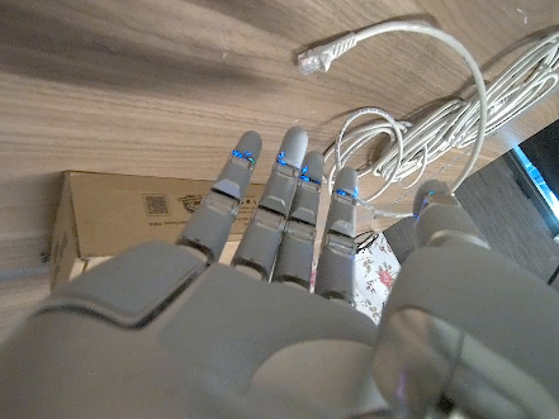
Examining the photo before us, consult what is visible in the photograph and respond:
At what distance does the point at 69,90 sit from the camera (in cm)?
17.0

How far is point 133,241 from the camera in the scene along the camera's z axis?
0.218 m

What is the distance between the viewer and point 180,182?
268 millimetres

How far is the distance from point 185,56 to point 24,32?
0.069 m

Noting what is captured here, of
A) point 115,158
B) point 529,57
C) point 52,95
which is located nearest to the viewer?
point 52,95

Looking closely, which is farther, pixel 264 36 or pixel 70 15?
pixel 264 36

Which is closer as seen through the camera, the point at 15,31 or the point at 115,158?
the point at 15,31

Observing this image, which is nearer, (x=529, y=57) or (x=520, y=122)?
(x=529, y=57)

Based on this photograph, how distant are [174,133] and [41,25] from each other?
0.295ft

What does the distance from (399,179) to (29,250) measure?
0.466 m

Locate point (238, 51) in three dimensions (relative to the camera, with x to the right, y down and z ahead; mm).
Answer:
(-24, -91, 183)

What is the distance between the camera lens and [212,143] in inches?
9.76

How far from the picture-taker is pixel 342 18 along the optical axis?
7.42 inches

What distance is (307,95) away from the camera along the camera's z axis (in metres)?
0.237

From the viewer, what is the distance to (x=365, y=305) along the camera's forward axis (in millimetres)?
909

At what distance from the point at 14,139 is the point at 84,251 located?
0.071 m

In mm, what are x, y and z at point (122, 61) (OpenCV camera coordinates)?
(-84, -74, 166)

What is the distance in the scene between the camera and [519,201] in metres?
1.505

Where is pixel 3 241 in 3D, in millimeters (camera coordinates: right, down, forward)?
(-229, 25, 259)

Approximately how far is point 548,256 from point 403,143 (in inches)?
67.65

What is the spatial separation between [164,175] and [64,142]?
7.4 centimetres

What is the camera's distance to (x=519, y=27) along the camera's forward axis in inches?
10.25

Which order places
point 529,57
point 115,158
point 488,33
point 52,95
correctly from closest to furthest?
1. point 52,95
2. point 115,158
3. point 488,33
4. point 529,57
